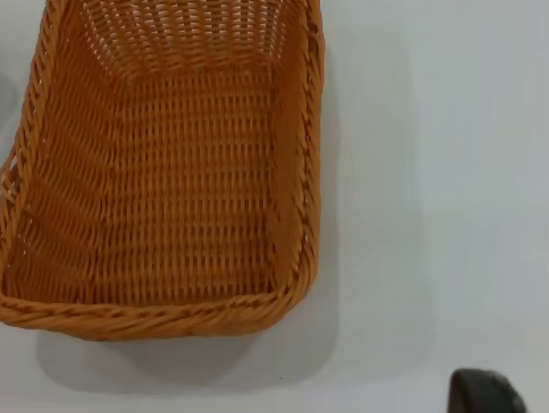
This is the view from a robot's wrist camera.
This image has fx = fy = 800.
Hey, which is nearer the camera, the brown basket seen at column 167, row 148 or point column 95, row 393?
point column 95, row 393
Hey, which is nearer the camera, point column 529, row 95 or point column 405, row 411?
point column 405, row 411
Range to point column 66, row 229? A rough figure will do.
53 cm
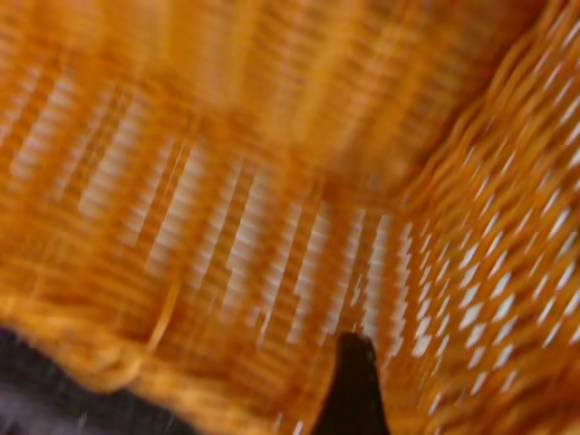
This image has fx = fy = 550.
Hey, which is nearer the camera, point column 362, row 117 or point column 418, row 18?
point column 418, row 18
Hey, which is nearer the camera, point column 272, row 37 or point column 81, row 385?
point column 272, row 37
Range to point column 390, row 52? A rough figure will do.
16 cm
